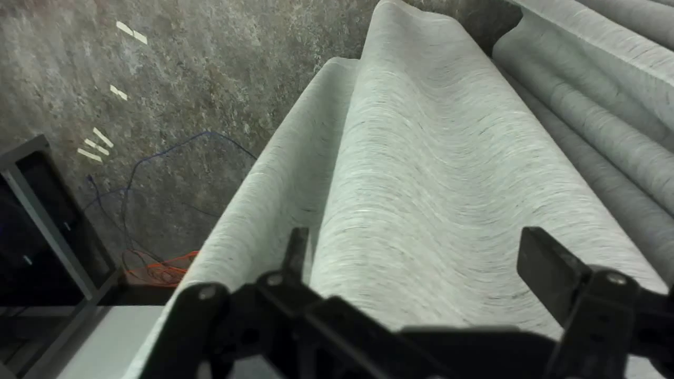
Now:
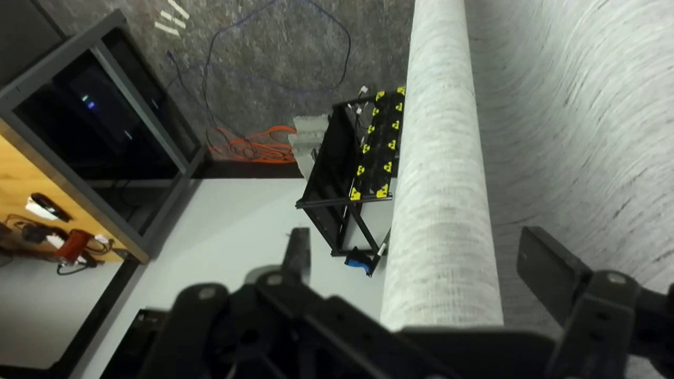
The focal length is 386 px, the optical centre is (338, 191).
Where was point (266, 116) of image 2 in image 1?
[186, 239]
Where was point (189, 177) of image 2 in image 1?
[96, 304]
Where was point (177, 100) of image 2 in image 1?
[94, 222]
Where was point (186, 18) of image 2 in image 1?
[110, 146]
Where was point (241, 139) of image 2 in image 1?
[160, 262]
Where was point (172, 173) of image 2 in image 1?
[77, 300]
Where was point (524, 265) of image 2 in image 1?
on the gripper
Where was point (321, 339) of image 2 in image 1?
on the gripper
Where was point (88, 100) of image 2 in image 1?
out of view
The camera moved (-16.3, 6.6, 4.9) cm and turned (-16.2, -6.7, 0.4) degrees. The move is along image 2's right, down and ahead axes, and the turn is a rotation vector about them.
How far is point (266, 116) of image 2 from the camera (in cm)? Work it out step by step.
Same point in image 1: (186, 239)
Lens distortion: small
With the camera's turn undone = (186, 239) rotated by (16.2, 6.7, -0.4) degrees = (236, 130)
Disparity in x = 236 - 266 = -30 px
Pixels from centre = 236 - 338 = -102 px
Depth = (focal length × move right - pixels from centre × move ahead) / disparity = (386 × (-16.3) - (-102) × 4.9) / (-30) = (-6291.8 - (-499.8)) / (-30) = -5792 / (-30) = 193.1 cm
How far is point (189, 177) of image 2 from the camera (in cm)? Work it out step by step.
Same point in image 1: (96, 304)
Lens distortion: small
With the camera's turn undone = (96, 304) rotated by (16.2, 6.7, -0.4) degrees = (163, 190)
Disparity in x = 163 - 189 = -26 px
Pixels from centre = 163 - 338 = -175 px
Depth = (focal length × move right - pixels from centre × move ahead) / disparity = (386 × (-16.3) - (-175) × 4.9) / (-26) = (-6291.8 - (-857.5)) / (-26) = -5434.3 / (-26) = 209.0 cm
